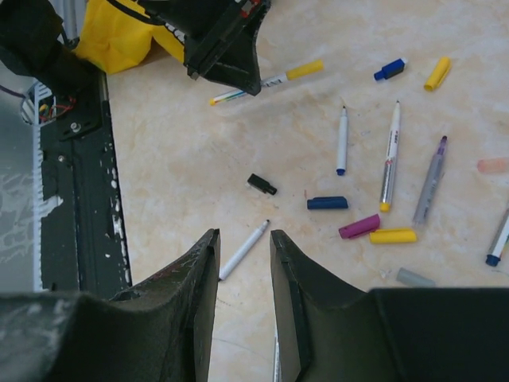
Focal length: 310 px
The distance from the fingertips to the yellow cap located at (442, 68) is 33.4cm.
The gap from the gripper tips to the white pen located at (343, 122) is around 25.3cm.
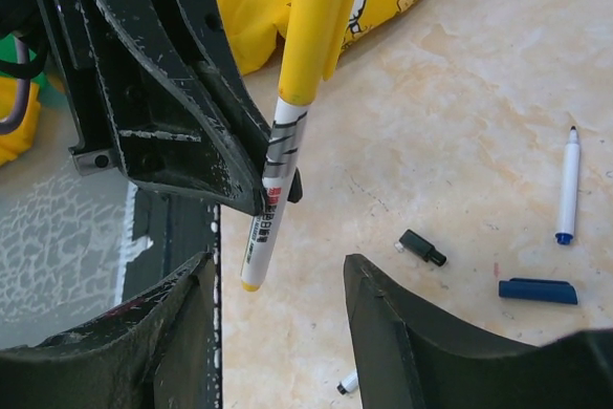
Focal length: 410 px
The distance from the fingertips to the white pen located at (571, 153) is 23.6cm.
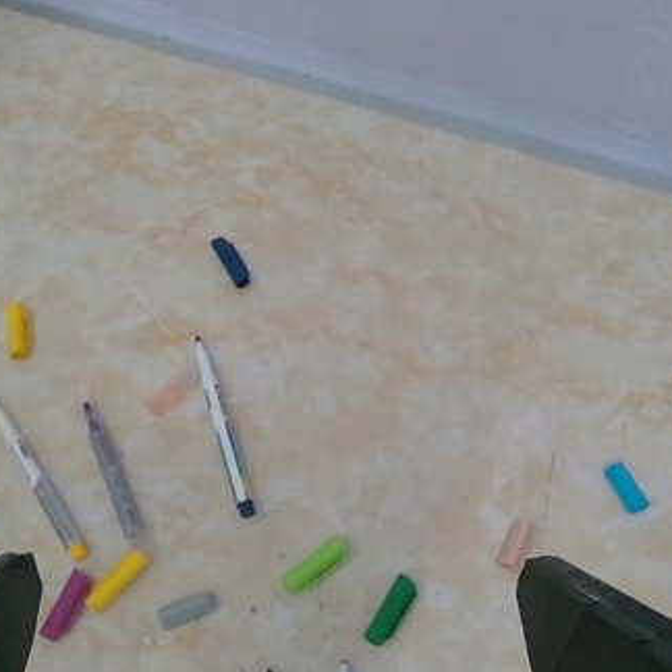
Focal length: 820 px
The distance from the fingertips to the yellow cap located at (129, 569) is 33.4cm.
